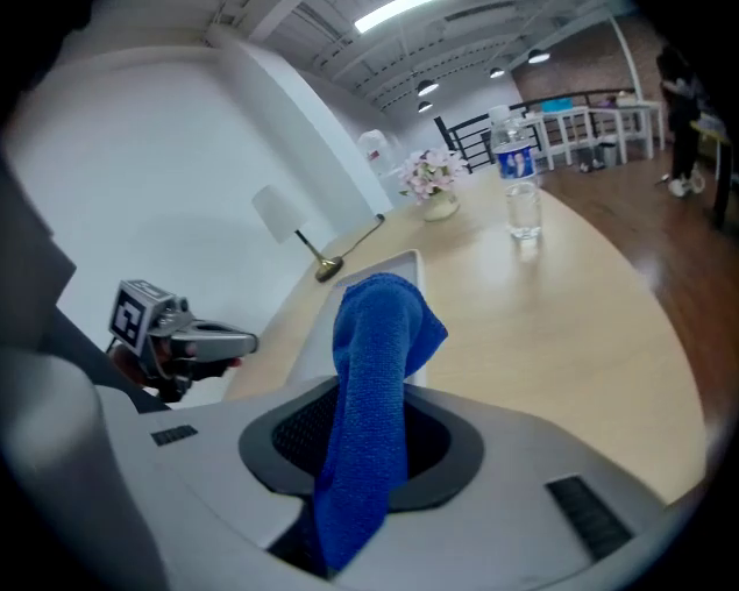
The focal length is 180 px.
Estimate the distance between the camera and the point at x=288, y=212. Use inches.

19.5 inches.

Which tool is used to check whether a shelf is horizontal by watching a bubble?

A spirit level

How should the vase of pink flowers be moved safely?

Keep it upright, holding the vase body

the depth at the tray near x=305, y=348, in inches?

14.5 inches.

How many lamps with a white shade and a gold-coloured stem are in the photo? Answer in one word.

One

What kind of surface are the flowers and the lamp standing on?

A light wooden table

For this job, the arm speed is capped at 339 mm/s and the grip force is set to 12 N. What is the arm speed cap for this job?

339 mm/s

